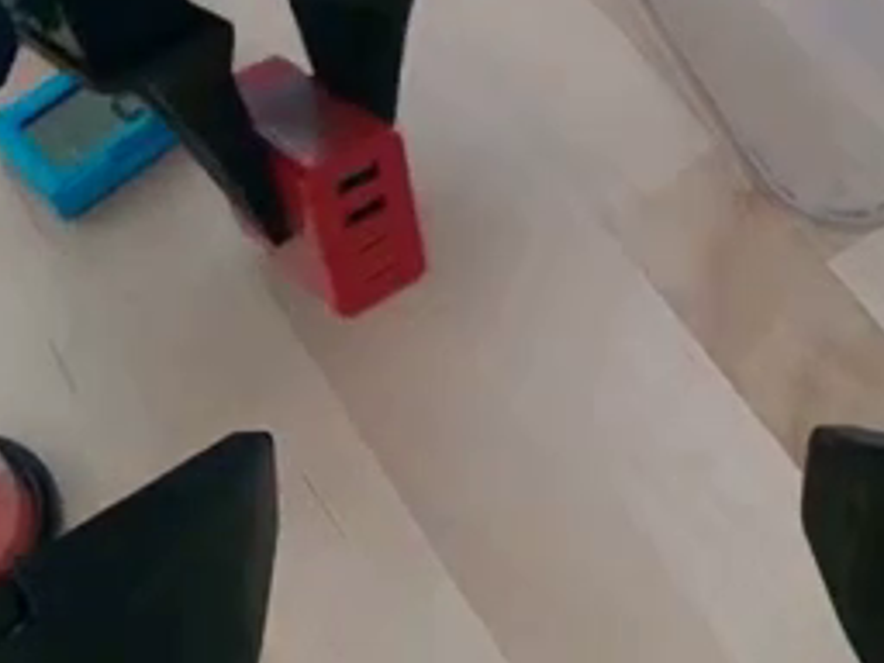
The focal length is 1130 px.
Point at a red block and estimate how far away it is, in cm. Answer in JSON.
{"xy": [353, 257], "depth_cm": 27.2}
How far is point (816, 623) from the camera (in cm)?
28.1
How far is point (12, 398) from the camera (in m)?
0.298
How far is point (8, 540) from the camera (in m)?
0.272
